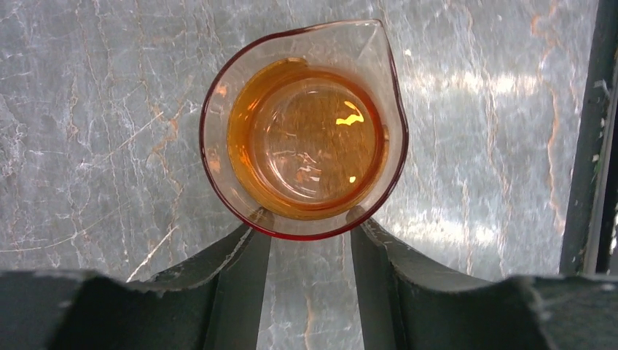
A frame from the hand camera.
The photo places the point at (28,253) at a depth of 260mm.
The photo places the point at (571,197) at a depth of 225mm.
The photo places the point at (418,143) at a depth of 230mm.
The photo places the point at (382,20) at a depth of 225mm.
